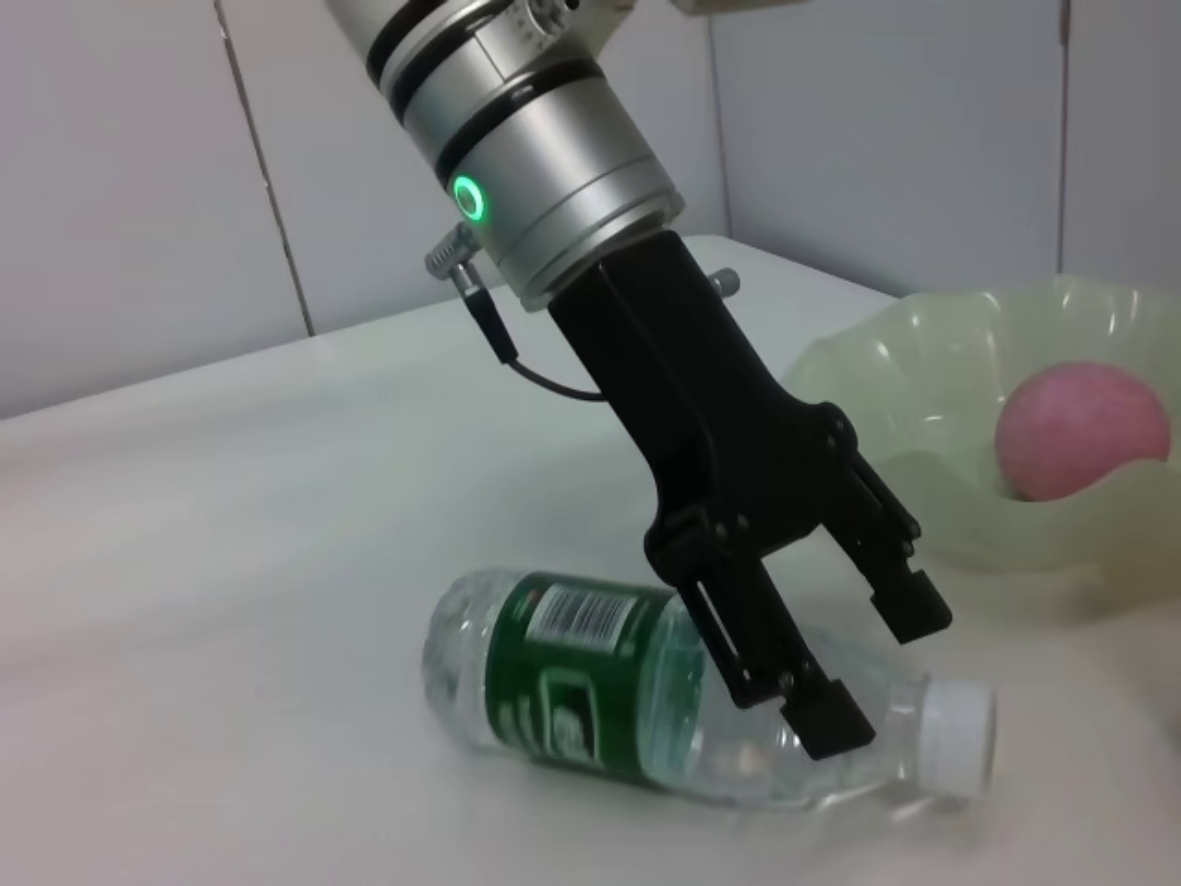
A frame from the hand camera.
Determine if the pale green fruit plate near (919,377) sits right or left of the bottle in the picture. right
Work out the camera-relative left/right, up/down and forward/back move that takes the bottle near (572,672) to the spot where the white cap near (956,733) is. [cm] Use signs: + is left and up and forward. (-11, -1, -2)
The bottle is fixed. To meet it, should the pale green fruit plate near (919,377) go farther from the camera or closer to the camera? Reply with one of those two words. closer
